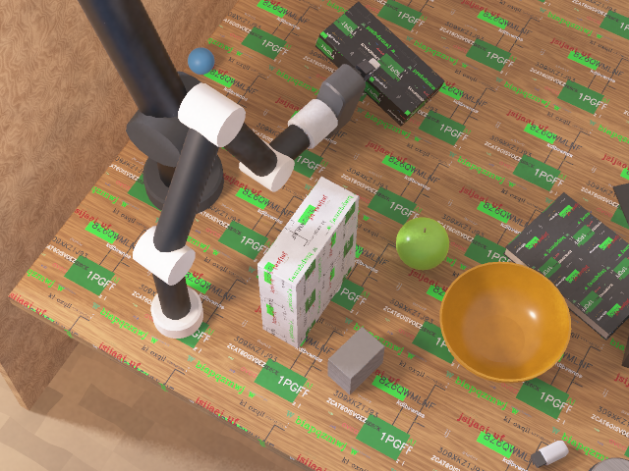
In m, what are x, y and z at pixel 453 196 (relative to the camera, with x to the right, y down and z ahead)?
(0.210, -0.059, 1.834)

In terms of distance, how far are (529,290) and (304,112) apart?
1.361 ft

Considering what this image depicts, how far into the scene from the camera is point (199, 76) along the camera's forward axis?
6.364 feet

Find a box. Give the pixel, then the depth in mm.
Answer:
(309, 262), 1552 mm

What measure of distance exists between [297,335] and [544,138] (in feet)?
1.72

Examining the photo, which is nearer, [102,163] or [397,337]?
[397,337]

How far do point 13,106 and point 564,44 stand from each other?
34.59 inches

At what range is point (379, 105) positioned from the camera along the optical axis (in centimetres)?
183.6

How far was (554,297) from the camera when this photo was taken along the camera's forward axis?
1.69 m

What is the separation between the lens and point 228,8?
228.0cm

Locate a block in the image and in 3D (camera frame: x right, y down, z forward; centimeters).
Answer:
(356, 360), at (5.7, 17.0, 164.2)

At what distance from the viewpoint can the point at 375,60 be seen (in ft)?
5.95

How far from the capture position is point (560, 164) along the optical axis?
6.107ft

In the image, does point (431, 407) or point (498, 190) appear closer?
point (431, 407)

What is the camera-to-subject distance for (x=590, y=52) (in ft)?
6.44

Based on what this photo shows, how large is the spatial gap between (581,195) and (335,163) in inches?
14.80

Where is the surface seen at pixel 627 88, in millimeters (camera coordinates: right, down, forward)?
(498, -234, 1929)

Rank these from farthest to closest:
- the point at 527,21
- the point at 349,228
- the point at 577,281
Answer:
the point at 527,21 > the point at 577,281 > the point at 349,228

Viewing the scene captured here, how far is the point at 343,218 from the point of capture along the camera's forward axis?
1584mm
